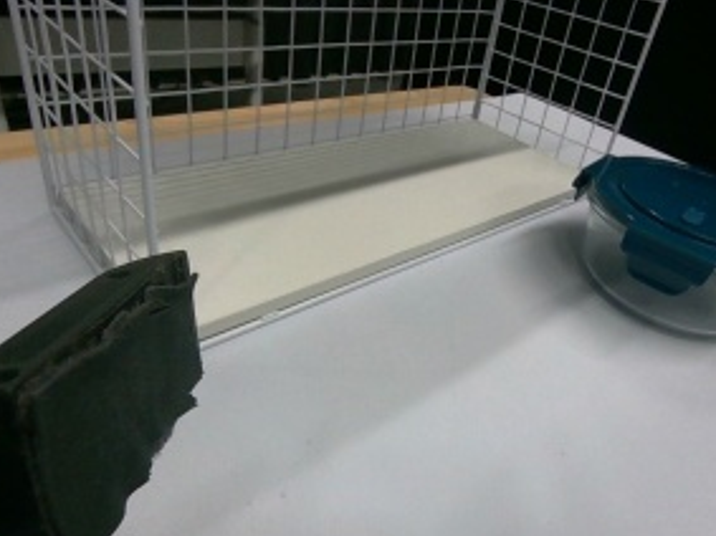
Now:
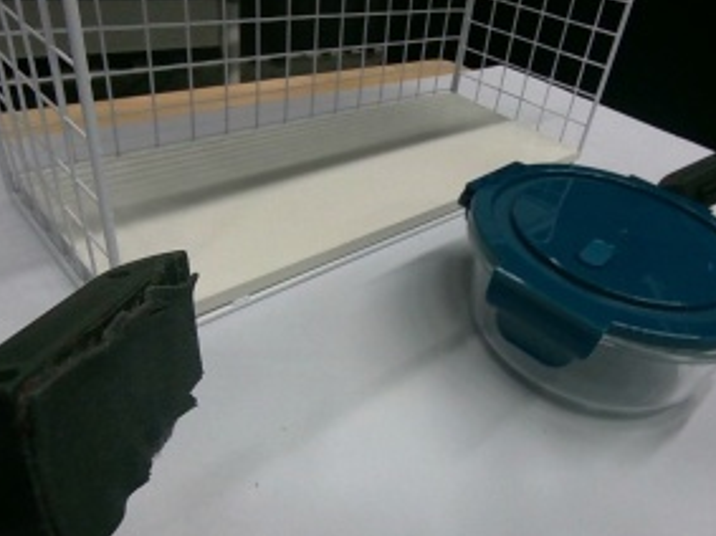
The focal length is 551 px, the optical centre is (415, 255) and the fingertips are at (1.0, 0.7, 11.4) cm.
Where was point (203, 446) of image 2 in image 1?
[231, 458]
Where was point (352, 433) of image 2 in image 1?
[377, 448]
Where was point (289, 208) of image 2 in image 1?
[316, 228]
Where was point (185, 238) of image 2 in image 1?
[216, 255]
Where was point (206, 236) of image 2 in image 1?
[236, 253]
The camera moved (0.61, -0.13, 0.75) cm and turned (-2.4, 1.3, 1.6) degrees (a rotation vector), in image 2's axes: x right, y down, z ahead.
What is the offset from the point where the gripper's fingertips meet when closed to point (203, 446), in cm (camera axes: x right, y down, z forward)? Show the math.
Same point in image 1: (231, 458)
Lens distortion: small
Corrected for the turn = (231, 458) rotated by (2.4, -1.3, -1.6) degrees = (225, 439)
Disparity in x = 225 - 203 = 22 px
Pixels from centre = 225 - 415 = -190 px
Depth = (focal length * move right - pixels from centre * move ahead) / disparity = (551 * 0.61 - (-190) * 0.75) / 22 = (336.11 - (-142.5)) / 22 = 478.61 / 22 = 21.8 cm
Right of the camera = (x - centre x) * depth / focal length = (203 - 415) * 21.8 / 551 = -8.4 cm
Down from the camera = (y - centre y) * depth / focal length = (446 - 255) * 21.8 / 551 = 7.6 cm
Offset = (right, down, depth) - fingertips = (-8.4, 7.6, 21.8) - (1.0, 0.7, 11.4) = (-9.4, 6.9, 10.4) cm
Would the fingertips close on that exact spot? no
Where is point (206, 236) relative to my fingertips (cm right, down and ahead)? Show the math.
Same point in image 1: (236, 253)
Lens distortion: small
Corrected for the turn = (236, 253) rotated by (2.4, -1.3, -1.6) degrees = (222, 235)
Disparity in x = 222 - 206 = 16 px
Pixels from centre = 222 - 415 = -193 px
Depth = (focal length * move right - pixels from centre * move ahead) / disparity = (551 * 0.61 - (-193) * 0.75) / 16 = (336.11 - (-144.75)) / 16 = 480.86 / 16 = 30.1 cm
Right of the camera = (x - centre x) * depth / focal length = (206 - 415) * 30.1 / 551 = -11.4 cm
Down from the camera = (y - centre y) * depth / focal length = (236 - 255) * 30.1 / 551 = -1.0 cm
Offset = (right, down, depth) - fingertips = (-11.4, -1.0, 30.1) - (1.0, 0.7, 11.4) = (-12.4, -1.7, 18.7) cm
Would the fingertips close on that exact spot? no
